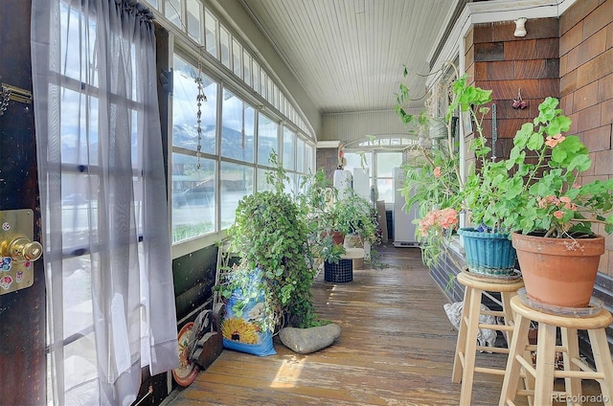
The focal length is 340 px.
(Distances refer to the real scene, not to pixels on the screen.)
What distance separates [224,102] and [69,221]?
1.88m

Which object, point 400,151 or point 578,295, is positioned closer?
point 578,295

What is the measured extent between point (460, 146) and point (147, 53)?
256cm

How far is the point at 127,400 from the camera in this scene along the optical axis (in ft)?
4.45

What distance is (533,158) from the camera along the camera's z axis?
2.57 metres

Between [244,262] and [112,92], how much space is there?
142 centimetres

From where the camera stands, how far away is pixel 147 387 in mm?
1686

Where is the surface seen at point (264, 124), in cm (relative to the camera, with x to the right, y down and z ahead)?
(-49, -92, 399)

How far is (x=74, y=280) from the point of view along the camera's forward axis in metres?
1.17

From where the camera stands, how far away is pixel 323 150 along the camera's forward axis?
25.9 feet

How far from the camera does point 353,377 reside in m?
2.05

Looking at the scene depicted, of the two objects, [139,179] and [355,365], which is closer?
[139,179]

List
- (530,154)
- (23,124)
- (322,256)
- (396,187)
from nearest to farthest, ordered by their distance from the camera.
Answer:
(23,124), (530,154), (322,256), (396,187)

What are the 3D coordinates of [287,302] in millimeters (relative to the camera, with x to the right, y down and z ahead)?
(-139, 736, 2518)

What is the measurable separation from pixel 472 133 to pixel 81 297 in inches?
107

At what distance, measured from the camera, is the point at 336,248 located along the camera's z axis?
3.65 metres

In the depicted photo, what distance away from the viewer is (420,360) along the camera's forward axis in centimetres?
224

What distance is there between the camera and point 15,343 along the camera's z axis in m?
1.03

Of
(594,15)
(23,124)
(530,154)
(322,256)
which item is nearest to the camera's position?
(23,124)

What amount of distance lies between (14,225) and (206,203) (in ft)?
4.91

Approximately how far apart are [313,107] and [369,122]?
1505 mm

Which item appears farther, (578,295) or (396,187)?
(396,187)

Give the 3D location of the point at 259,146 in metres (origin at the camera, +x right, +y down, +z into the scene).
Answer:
(-0.52, -0.63, 3.72)
